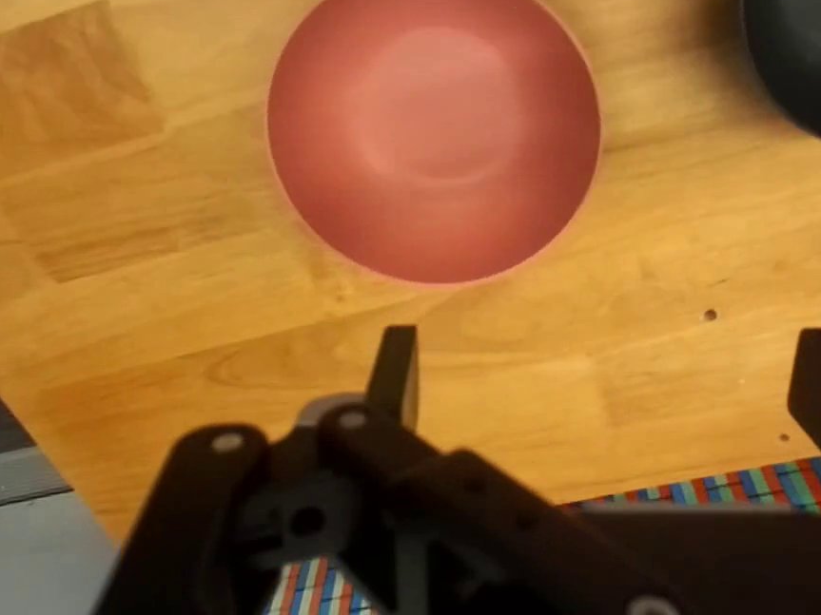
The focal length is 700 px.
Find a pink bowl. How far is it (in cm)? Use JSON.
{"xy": [435, 121], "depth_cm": 41.6}
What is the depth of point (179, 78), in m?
0.408
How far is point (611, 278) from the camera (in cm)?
46.8
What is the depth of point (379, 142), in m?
0.423
